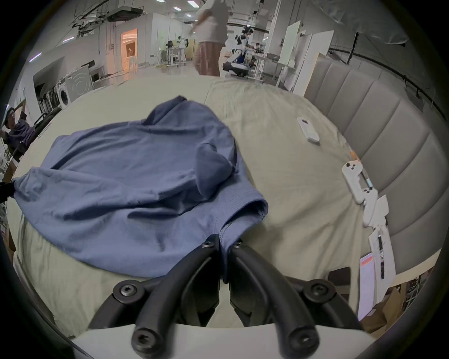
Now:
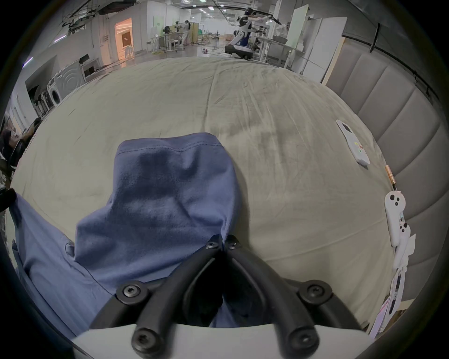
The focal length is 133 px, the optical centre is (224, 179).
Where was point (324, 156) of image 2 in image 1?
[273, 133]
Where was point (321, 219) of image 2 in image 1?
[264, 157]
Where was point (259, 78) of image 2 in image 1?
[241, 92]
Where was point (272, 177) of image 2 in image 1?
[234, 137]
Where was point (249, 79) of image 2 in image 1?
[233, 93]
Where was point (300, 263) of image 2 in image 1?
[248, 172]
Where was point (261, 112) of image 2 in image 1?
[235, 112]
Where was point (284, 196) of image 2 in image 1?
[239, 145]
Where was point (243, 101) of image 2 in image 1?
[225, 106]
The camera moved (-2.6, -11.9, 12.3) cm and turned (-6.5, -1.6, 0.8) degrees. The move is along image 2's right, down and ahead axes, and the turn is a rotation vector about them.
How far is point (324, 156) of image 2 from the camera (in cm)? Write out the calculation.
Match in image 1: (273, 133)
Lens distortion: too large to triangulate
Estimated depth ≈ 17.1 cm
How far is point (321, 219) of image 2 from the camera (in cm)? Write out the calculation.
Match in image 1: (264, 157)
Lens distortion: too large to triangulate
Estimated depth ≈ 12.2 cm
